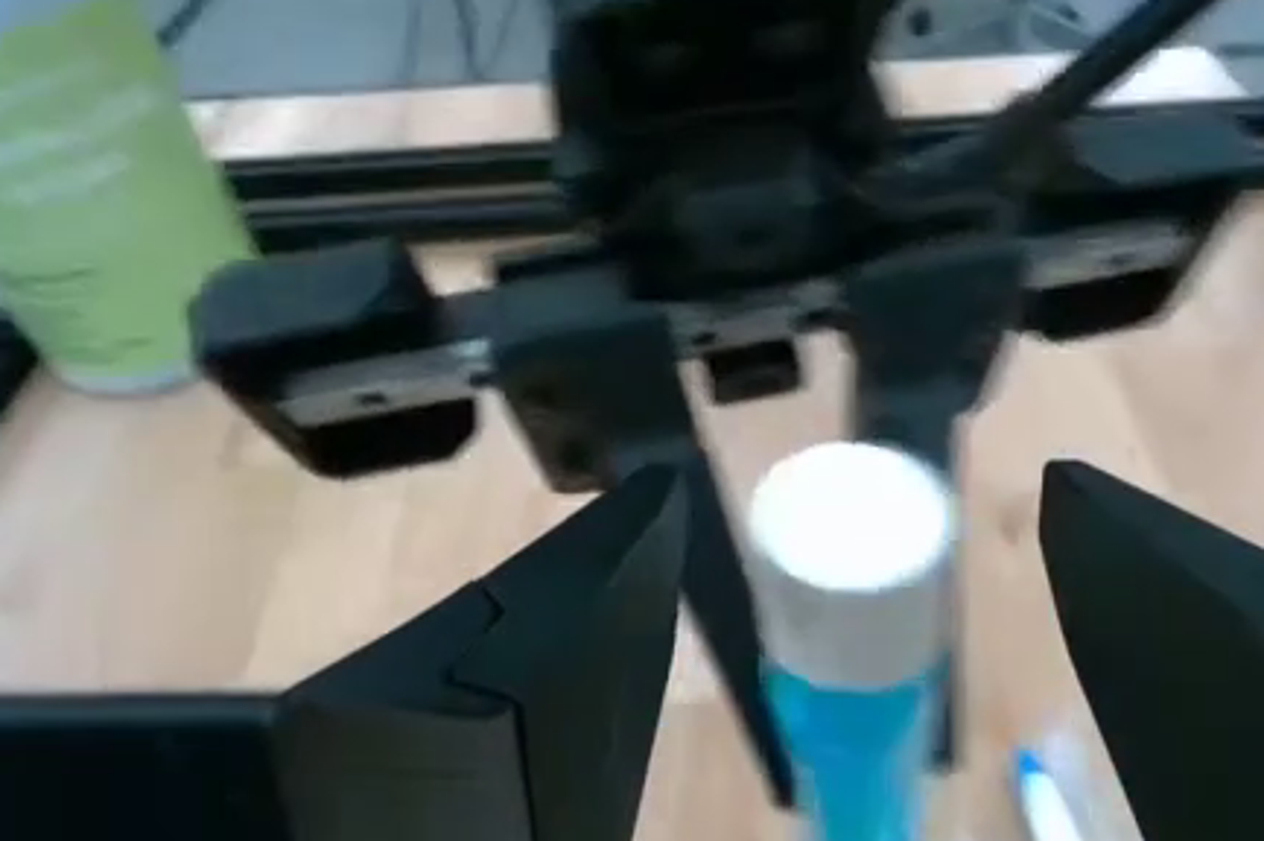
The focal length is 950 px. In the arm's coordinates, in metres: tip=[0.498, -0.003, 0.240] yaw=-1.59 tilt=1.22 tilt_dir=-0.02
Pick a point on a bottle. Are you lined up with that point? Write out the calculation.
Bottle: pixel (853, 597)
Spot straight below the gripper: (857, 492)
Gap right in the image ≈ -0.003 m
Gap up in the image ≈ -0.018 m
Image right, in the arm's axes = (cos(yaw), sin(yaw)) = (cos(-1.59), sin(-1.59)) = (-0.019, -1.000)
Image up, in the arm's axes = (-sin(yaw), cos(yaw)) = (1.000, -0.019)
Move = gap right × image right + gap up × image up = -0.003 × (-0.019, -1.000) + (-0.018) × (1.000, -0.019) = (-0.018, 0.003) m
Target = tip + move = (0.498, -0.003) + (-0.018, 0.003) = (0.480, 0.000) m
Distance to move = √((-0.018)² + 0.003²) = 0.018 m
Lined up (within 0.02 m)? 0.018 < 0.02, so yes
